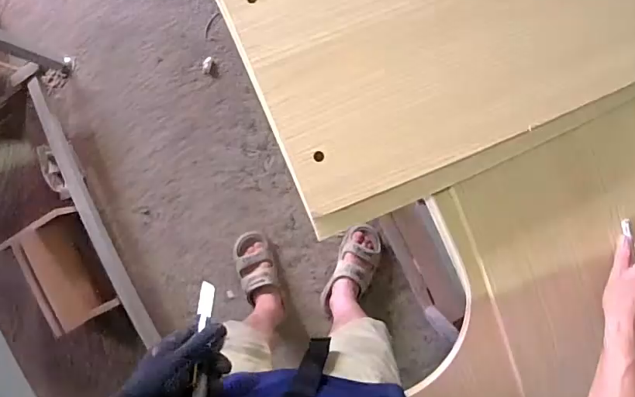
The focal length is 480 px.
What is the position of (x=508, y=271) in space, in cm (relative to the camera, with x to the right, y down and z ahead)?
(23.8, 9.0, 55.5)

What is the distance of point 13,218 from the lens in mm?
1322

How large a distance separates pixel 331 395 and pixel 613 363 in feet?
1.095

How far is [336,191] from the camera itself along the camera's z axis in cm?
51.1

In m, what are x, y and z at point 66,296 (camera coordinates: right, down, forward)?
(-0.683, 0.275, 1.166)

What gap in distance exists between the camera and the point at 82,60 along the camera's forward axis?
1.318m

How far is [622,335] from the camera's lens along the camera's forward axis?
454 mm

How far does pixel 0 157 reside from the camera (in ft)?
4.382

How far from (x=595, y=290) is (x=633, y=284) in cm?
7.4

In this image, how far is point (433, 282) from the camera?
3.890 ft

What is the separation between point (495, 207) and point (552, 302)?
5.96 inches

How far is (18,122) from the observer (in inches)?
52.22

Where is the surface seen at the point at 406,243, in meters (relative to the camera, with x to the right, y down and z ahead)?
(0.225, 0.112, 1.189)

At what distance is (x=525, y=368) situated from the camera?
55.9 cm

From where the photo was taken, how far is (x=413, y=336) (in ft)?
4.566
